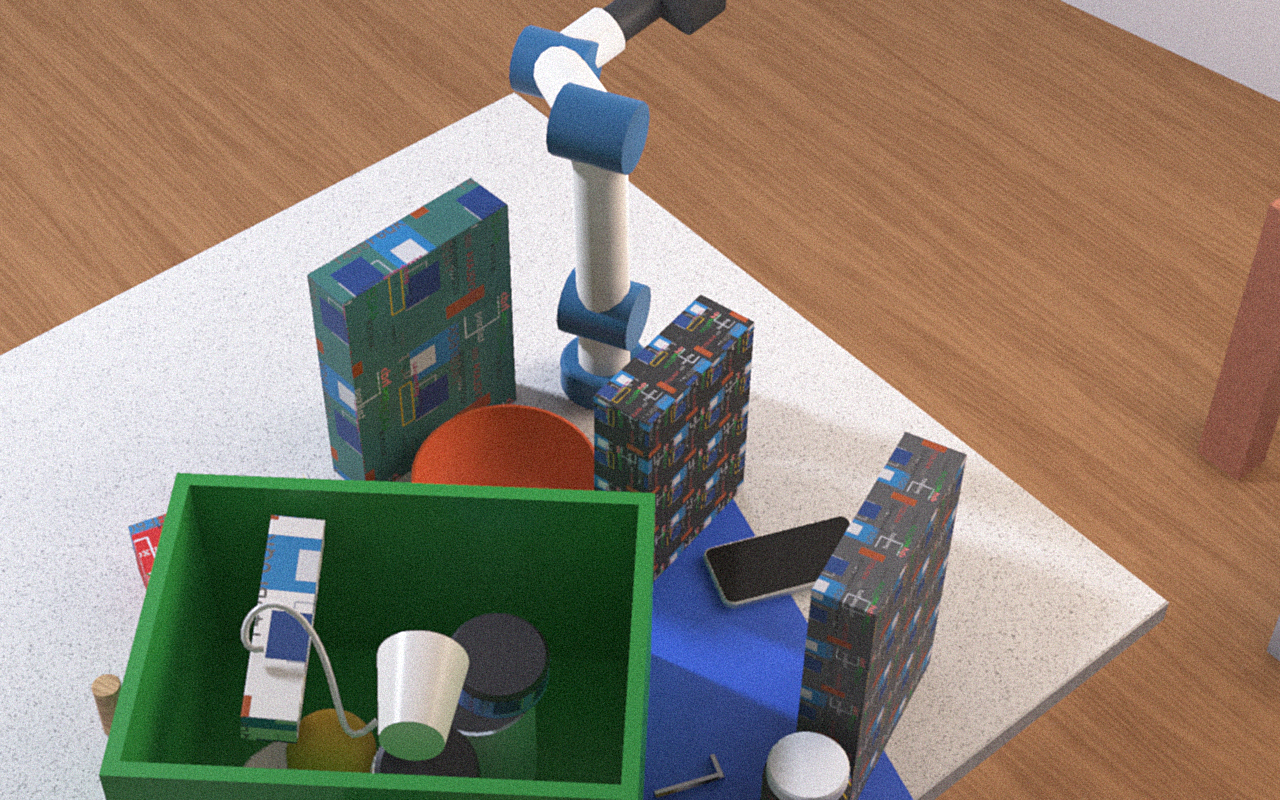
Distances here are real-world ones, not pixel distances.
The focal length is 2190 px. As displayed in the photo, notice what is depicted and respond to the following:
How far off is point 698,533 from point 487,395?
0.26 m

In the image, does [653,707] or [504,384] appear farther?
[504,384]

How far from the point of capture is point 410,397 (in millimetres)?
2061

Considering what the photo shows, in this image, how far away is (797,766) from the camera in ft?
5.66

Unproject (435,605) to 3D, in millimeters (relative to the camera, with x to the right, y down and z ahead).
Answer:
(-179, 180, 1924)

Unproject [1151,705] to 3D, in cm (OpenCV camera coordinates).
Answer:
(70.0, 41.8, 300.0)

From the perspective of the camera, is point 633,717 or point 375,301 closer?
point 633,717

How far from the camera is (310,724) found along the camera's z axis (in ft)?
5.71

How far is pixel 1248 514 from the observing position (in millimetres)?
3239

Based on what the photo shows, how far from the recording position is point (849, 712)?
69.16 inches

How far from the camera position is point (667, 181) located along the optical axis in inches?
147.20

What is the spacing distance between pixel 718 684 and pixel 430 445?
0.36 metres

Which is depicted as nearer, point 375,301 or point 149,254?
point 375,301

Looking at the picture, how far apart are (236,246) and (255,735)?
2.506 ft

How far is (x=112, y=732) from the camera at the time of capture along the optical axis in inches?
65.00

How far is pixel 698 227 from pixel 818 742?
2.00 metres

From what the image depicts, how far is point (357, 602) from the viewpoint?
1926mm
